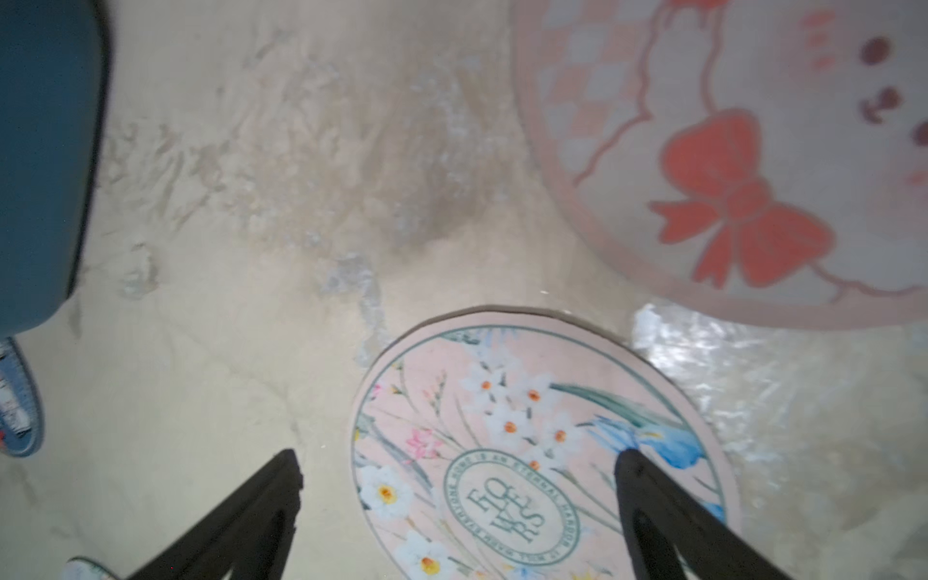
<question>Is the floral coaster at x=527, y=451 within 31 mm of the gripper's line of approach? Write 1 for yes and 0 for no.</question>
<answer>0</answer>
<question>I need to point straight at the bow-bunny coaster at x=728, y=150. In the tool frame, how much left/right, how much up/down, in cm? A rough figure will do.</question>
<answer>Right by 8 cm / up by 8 cm.</answer>
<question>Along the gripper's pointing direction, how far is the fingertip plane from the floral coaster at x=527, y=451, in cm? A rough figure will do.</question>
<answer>4 cm.</answer>
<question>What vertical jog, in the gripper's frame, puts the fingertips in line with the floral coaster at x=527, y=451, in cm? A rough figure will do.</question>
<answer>Down by 4 cm.</answer>
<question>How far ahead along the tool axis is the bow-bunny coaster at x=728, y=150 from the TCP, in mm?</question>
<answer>46 mm.</answer>
